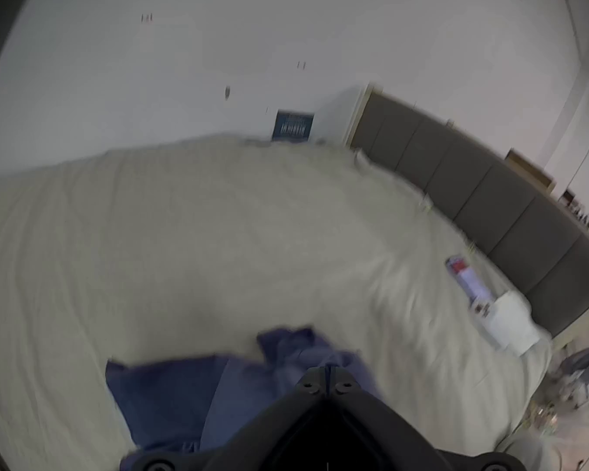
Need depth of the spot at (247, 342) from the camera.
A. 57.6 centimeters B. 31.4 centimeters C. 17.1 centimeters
B
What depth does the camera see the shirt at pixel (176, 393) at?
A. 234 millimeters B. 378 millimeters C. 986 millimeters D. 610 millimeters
A
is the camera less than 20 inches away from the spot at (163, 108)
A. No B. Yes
A
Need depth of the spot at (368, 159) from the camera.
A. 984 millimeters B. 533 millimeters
A
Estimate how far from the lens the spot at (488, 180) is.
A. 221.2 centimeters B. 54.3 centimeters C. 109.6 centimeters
B
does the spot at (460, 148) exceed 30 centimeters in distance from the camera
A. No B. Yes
B
